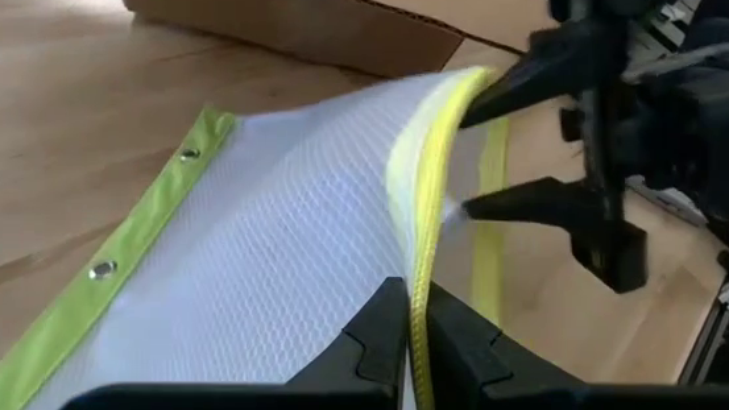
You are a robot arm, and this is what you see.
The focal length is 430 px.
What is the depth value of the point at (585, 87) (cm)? The range from the camera to the point at (585, 87) is 20.9 centimetres.
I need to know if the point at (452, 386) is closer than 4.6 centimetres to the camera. No.
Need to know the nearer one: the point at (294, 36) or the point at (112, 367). Comparing the point at (294, 36) with the point at (112, 367), the nearer to the camera is the point at (112, 367).
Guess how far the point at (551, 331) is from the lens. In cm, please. Looking through the camera, the point at (551, 331) is about 36.8 centimetres away.
